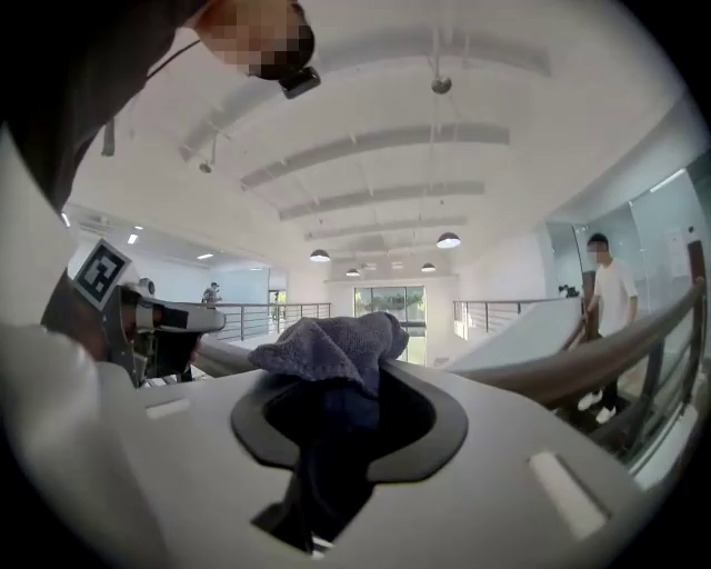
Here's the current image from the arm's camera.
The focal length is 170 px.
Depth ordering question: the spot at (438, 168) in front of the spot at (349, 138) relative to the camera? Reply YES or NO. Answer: NO
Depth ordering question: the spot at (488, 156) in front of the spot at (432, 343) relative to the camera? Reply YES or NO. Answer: YES
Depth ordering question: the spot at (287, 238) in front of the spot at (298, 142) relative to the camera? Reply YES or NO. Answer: NO
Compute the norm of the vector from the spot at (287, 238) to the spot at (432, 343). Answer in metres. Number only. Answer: 6.87
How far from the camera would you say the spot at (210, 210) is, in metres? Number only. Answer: 2.63
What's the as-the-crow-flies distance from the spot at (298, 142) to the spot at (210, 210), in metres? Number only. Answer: 2.19
